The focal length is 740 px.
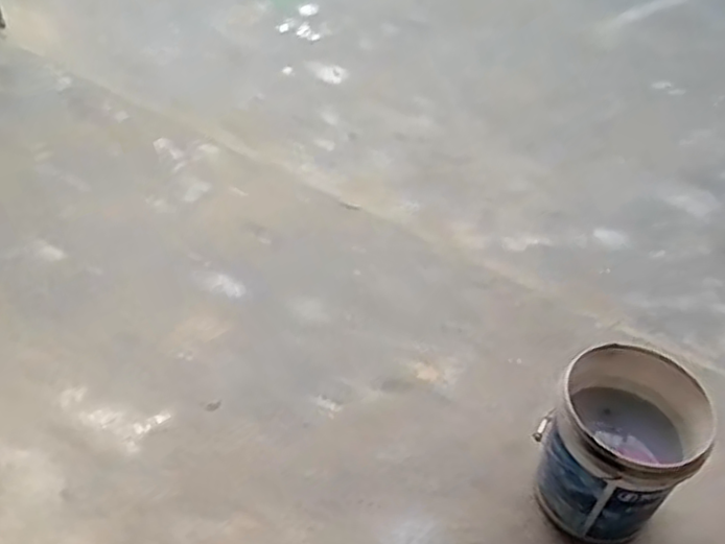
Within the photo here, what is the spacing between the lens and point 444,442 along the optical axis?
1735 millimetres

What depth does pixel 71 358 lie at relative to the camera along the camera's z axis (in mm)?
1870

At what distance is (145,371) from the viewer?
184.1 centimetres

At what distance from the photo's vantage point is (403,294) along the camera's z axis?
76.95 inches

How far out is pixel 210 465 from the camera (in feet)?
5.39

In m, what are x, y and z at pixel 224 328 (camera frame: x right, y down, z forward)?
(-0.362, 0.147, 1.947)

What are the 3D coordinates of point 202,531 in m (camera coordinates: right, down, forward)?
(-0.334, 0.543, 1.561)

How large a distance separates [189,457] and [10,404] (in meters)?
0.47

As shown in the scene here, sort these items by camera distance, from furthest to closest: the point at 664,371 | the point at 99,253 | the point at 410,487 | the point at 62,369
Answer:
the point at 99,253 → the point at 62,369 → the point at 410,487 → the point at 664,371

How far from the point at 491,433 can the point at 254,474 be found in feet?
1.82

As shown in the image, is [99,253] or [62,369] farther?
[99,253]

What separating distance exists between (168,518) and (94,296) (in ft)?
2.30

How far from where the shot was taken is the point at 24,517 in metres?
1.55

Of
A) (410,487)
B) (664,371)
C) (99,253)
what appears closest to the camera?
(664,371)

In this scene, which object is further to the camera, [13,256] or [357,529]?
[13,256]

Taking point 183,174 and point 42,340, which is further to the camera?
point 183,174

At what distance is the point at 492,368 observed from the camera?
1.85 meters

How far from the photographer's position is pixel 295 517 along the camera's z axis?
1595 millimetres

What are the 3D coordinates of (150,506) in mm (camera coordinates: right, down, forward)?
(-443, 492, 1569)

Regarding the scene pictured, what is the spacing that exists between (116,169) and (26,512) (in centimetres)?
97.8

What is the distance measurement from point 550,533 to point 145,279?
47.78 inches

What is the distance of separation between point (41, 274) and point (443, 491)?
1199 millimetres

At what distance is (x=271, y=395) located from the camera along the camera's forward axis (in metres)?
1.83
